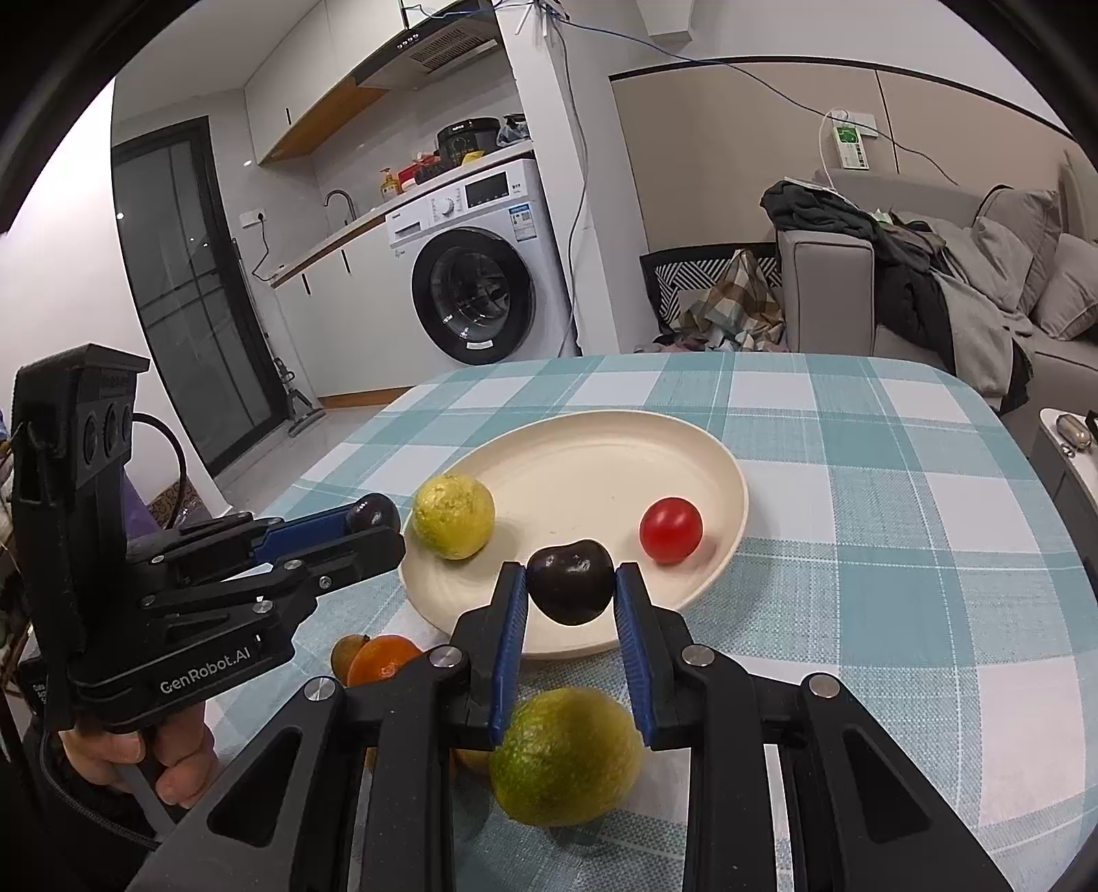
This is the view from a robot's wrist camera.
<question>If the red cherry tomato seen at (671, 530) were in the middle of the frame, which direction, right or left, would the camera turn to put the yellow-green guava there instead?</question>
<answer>left</answer>
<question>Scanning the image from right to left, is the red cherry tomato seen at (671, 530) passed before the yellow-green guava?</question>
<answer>yes</answer>
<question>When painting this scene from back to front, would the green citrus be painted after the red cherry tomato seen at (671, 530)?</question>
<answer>yes</answer>
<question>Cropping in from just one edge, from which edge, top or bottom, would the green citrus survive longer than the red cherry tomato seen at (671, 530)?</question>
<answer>top</answer>
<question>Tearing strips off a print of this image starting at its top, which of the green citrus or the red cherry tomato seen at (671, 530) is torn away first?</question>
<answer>the red cherry tomato</answer>
